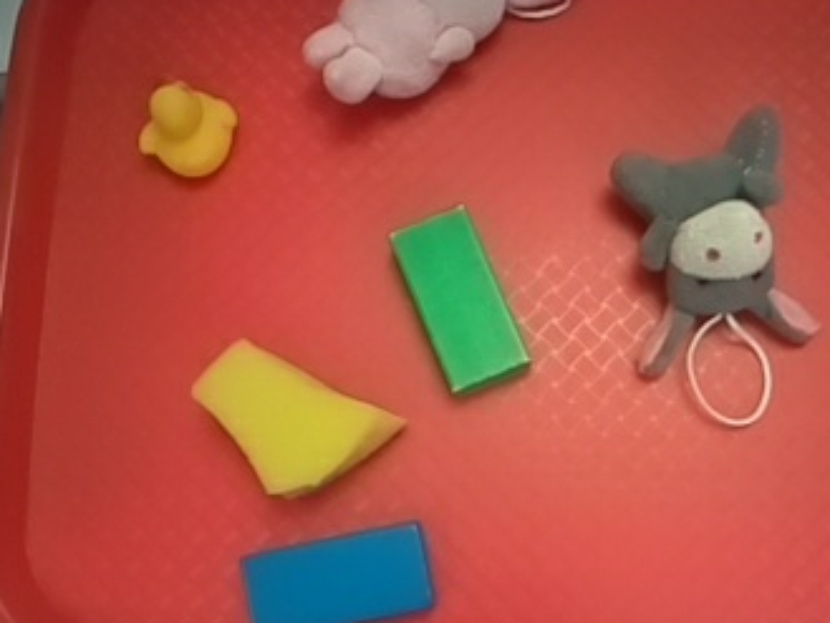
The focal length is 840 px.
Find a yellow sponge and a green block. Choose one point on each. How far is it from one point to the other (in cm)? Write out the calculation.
Yellow sponge: at (291, 422), depth ≈ 26.3 cm
Green block: at (460, 298), depth ≈ 28.1 cm
Offset across the image ≈ 6.7 cm
Depth offset = 28.1 - 26.3 = 1.8 cm
Distance = sqrt(offset across the image^2 + depth offset^2) = sqrt(6.7^2 + 1.8^2) = 6.9 cm
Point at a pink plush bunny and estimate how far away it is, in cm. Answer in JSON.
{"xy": [420, 13], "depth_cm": 27.9}
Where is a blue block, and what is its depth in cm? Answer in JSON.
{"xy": [339, 578], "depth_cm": 27.1}
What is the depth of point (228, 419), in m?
0.26
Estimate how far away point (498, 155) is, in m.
0.30
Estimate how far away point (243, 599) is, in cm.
28.4
